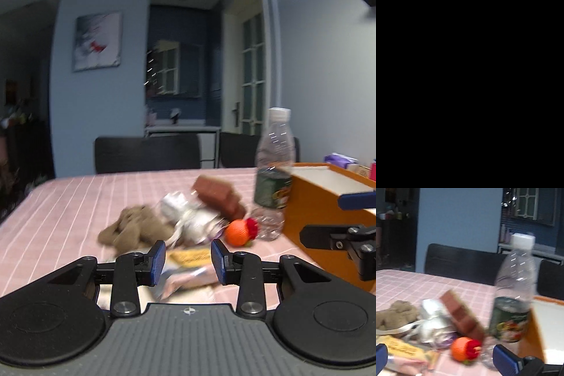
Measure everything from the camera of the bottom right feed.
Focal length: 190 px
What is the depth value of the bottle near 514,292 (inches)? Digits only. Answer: 10.3
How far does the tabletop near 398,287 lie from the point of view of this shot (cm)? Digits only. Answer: 62.0
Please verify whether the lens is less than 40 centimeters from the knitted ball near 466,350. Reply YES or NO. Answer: YES.
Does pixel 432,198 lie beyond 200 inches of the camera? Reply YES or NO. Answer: NO.
